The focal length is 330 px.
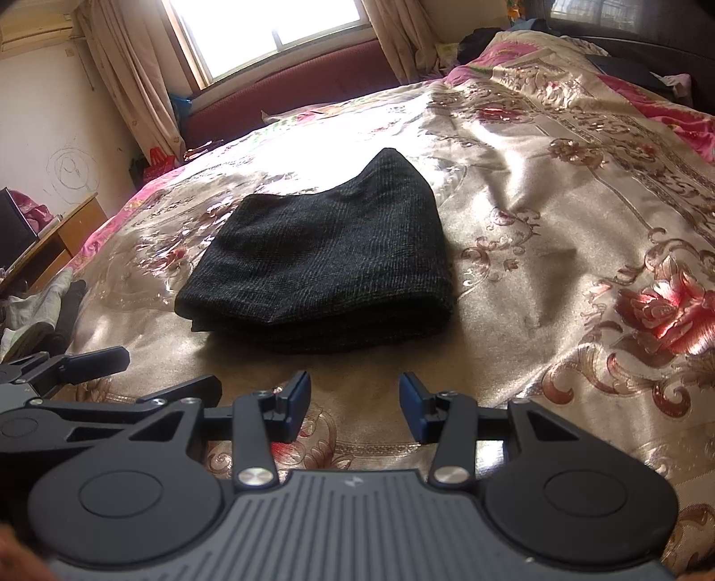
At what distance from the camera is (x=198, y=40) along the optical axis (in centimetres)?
185.6

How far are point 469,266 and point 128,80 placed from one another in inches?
113.89

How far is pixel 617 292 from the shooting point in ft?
0.532

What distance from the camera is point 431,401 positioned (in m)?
0.097

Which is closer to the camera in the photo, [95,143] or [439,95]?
[439,95]

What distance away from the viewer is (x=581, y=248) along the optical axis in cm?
22.6

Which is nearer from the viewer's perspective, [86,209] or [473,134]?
[473,134]

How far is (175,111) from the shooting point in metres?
2.031

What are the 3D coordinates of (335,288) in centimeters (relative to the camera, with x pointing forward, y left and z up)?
(22.5, 1.3, 0.9)

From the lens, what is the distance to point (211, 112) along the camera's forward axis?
6.700ft

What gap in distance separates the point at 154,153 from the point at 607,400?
9.388 ft

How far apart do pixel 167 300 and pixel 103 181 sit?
2.505 metres

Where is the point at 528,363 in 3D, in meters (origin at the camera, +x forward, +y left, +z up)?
(0.168, -0.099, -0.035)

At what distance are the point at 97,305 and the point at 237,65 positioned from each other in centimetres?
253.3

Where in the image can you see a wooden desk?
(53, 246)

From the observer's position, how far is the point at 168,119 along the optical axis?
1973 millimetres

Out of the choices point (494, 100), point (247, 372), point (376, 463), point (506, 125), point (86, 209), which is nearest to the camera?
point (376, 463)

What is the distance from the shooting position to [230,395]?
22.1 centimetres
